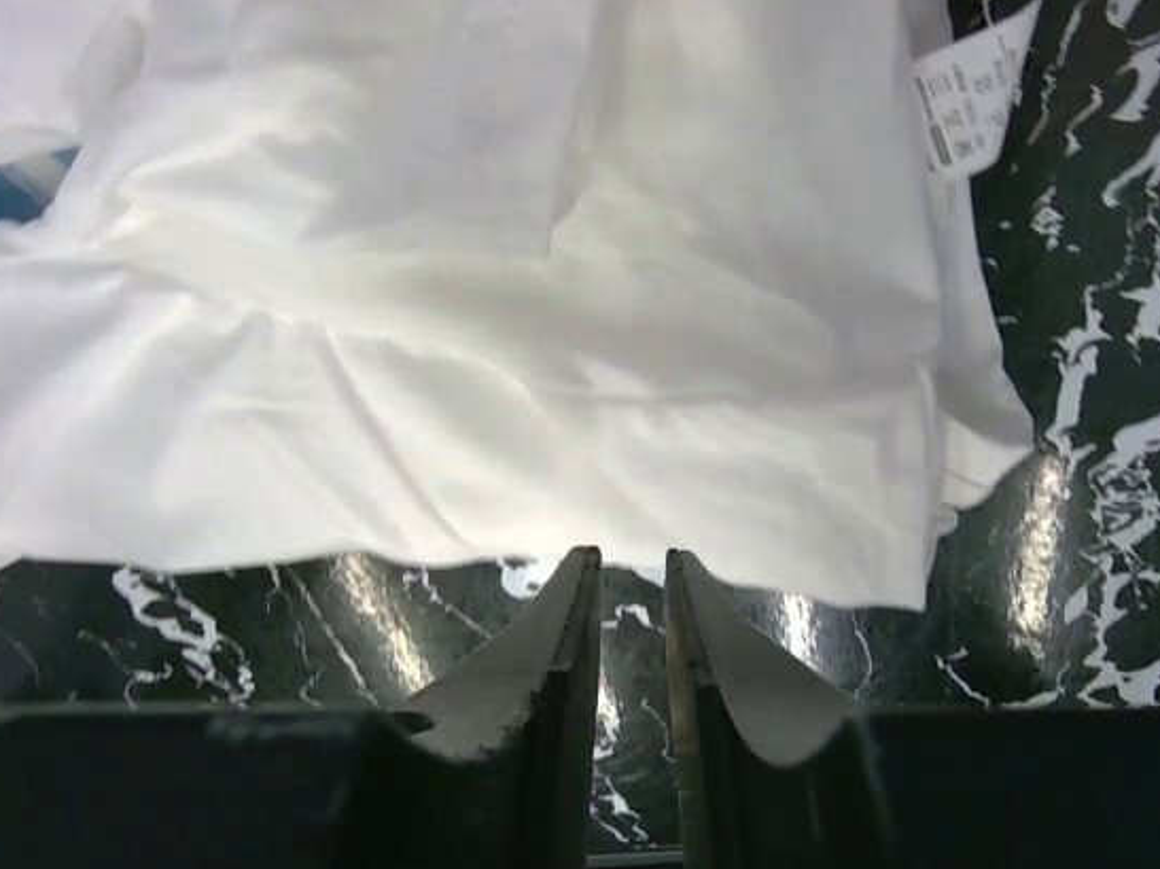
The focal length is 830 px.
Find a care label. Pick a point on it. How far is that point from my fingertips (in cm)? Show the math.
Where the fingertips would meet: pixel (630, 568), depth ≈ 14.9 cm
Care label: pixel (968, 79), depth ≈ 14.7 cm
Ahead = object depth − fingertip depth = 14.7 − 14.9 = -0.2 cm
Right of the fingertips ≈ 6.0 cm
Down from the fingertips ≈ -8.7 cm
Straight-line distance = √(ahead² + right² + down²) = √((-0.2)² + 6.0² + (-8.7)²) = 10.6 cm
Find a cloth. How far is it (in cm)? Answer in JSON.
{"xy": [331, 329], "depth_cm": 17.3}
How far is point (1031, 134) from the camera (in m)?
0.173
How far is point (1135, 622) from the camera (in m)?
0.266
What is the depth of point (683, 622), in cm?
11.6
